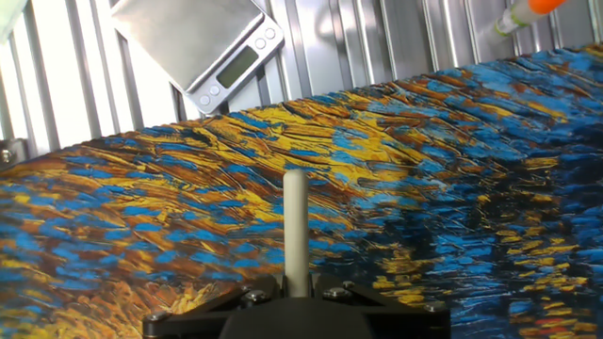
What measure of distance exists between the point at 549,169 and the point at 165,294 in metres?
0.37

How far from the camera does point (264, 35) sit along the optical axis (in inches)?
14.98

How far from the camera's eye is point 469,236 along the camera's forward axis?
39.2 cm

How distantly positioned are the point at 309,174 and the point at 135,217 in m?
0.16

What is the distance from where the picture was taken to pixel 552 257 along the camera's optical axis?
39.4 centimetres

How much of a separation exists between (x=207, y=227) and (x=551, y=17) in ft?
1.21

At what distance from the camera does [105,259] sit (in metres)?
0.39

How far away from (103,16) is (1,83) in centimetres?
10.9

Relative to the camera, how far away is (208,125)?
1.264ft

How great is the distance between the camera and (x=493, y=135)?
391 mm

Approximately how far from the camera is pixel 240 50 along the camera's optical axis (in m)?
0.38

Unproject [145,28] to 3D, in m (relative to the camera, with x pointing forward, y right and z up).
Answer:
(0.378, -0.140, 0.121)

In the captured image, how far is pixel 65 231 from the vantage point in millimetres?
383

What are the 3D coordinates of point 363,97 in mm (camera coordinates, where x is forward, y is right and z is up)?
(388, 54, 62)

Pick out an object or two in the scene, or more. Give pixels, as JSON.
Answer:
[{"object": "stick", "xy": [295, 221]}]
